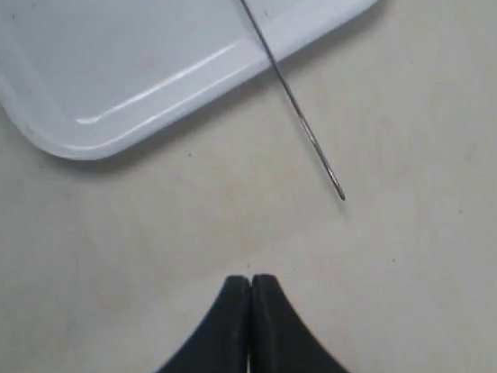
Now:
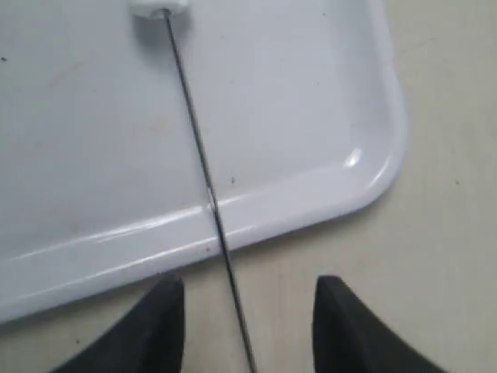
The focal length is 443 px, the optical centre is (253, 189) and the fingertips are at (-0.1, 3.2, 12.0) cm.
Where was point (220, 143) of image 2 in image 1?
out of view
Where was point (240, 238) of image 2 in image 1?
[284, 50]
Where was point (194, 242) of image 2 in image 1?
[249, 62]
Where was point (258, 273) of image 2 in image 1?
[304, 80]
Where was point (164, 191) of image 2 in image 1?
[218, 30]
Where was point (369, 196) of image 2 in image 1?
out of view
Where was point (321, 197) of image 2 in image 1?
[337, 5]
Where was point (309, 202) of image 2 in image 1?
[329, 11]
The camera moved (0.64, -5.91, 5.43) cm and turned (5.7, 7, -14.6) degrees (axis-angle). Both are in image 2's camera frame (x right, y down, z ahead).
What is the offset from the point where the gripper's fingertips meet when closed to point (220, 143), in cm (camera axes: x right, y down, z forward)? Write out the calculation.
In image 1: out of view, so can't triangulate
Depth ≈ 16.3 cm
Right of the camera = (x − centre x) × depth ÷ focal length = (220 − 253) × 16.3 ÷ 443 = -1.2 cm
Down from the camera = (y − centre y) × depth ÷ focal length = (143 − 189) × 16.3 ÷ 443 = -1.7 cm
Offset = (right, down, depth) − fingertips = (-1.2, -1.7, 16.3) − (-0.1, 3.2, 12.0) = (-1.1, -4.9, 4.3) cm
Between the fingers? no
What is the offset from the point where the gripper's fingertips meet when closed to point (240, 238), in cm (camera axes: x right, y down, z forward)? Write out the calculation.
In image 1: (284, 50)
Lens distortion: small
Without the rotation = (284, 50) rotated by (-5.7, -7, 14.6) degrees = (258, 102)
Parallax in y = 102 − 238 = -136 px
Pixels from centre = 102 − 189 = -87 px
Depth = (focal length × move down − pixels from centre × move ahead) ÷ parallax = (443 × (-5.91) − (-87) × 5.43) ÷ (-136) = (-2618.13 − (-472.41)) ÷ (-136) = -2145.72 ÷ (-136) = 15.8 cm
Right of the camera = (x − centre x) × depth ÷ focal length = (240 − 253) × 15.8 ÷ 443 = -0.5 cm
Down from the camera = (y − centre y) × depth ÷ focal length = (238 − 189) × 15.8 ÷ 443 = 1.7 cm
Offset = (right, down, depth) − fingertips = (-0.5, 1.7, 15.8) − (-0.1, 3.2, 12.0) = (-0.4, -1.5, 3.8) cm
Between the fingers? no
